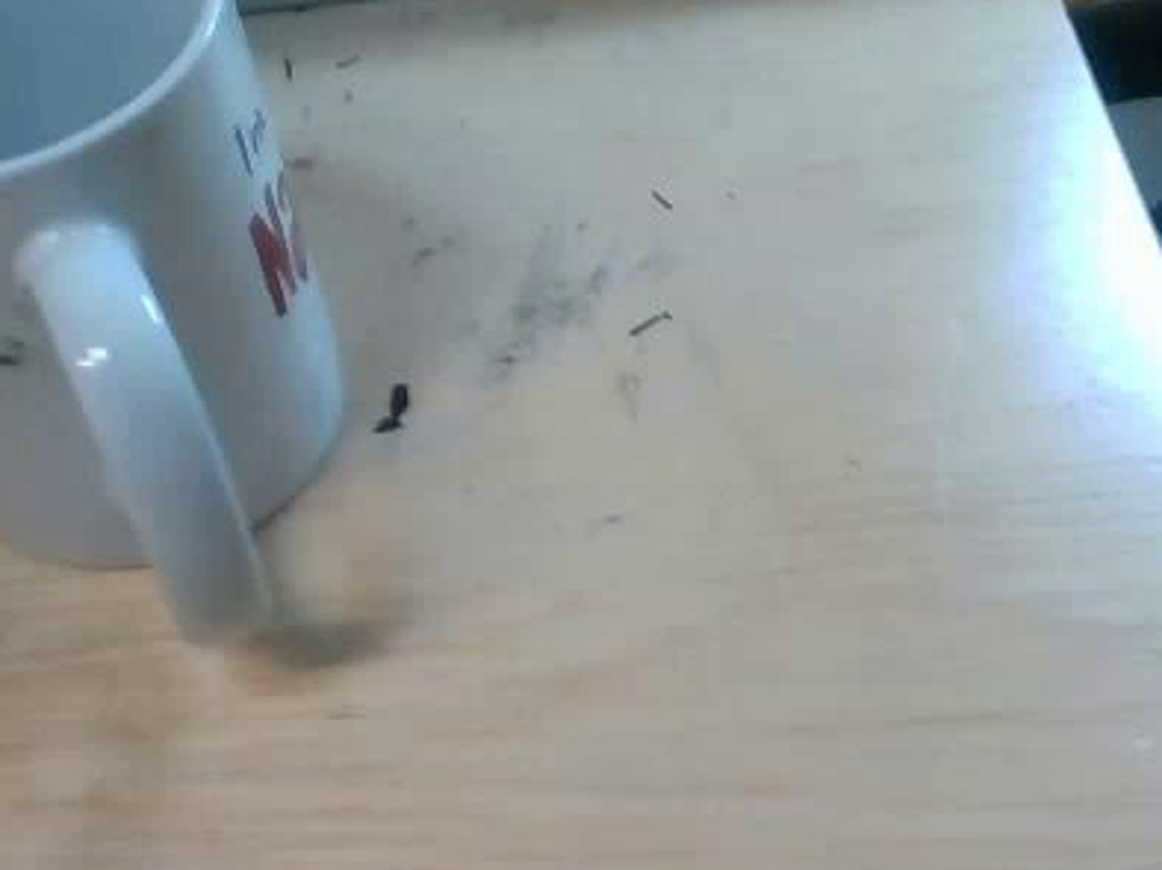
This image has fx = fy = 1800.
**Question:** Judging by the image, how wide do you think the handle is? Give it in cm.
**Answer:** 1.7

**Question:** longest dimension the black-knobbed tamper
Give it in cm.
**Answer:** not in frame

